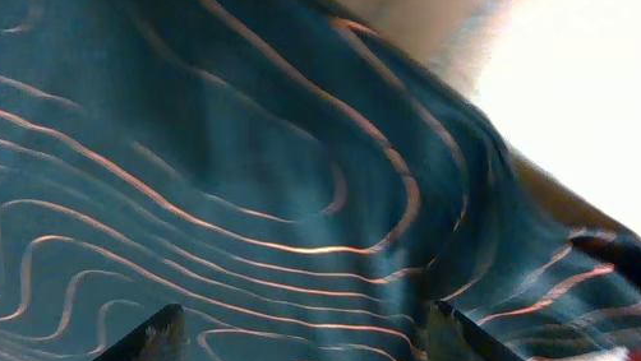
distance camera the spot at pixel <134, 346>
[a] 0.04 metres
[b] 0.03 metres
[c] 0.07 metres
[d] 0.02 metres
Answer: c
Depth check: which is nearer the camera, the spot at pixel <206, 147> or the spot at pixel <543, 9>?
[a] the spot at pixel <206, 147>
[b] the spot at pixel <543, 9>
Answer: b
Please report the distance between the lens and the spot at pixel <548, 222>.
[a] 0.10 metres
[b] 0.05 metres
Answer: a
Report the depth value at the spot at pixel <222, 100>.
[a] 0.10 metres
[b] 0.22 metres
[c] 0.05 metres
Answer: a
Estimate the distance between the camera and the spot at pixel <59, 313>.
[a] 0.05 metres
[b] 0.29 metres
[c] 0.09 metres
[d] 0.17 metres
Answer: d
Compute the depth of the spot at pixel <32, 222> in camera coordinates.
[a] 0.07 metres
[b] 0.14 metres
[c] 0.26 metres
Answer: b
